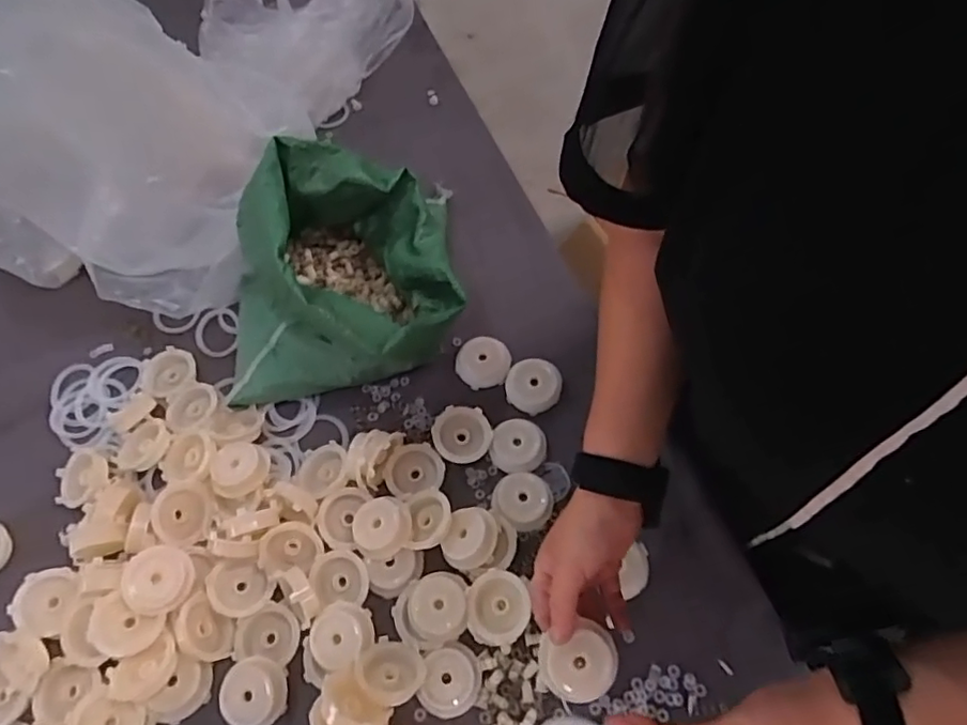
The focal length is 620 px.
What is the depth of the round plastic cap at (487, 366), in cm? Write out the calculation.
Endpoints: (455, 363), (511, 363)
Actual span ≈ 5.6 cm
Span in pixels = 511 − 455 = 56 px
Distance = focal length × actual span / span in pixels = 620 × 5.6 / 56 = 62.0 cm
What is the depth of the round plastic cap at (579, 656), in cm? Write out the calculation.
Endpoints: (582, 618), (581, 704)
Actual span ≈ 6.0 cm
Span in pixels = √((582 − 581)² + (704 − 618)²) = 86 px
Distance = focal length × actual span / span in pixels = 620 × 6.0 / 86 = 43.3 cm
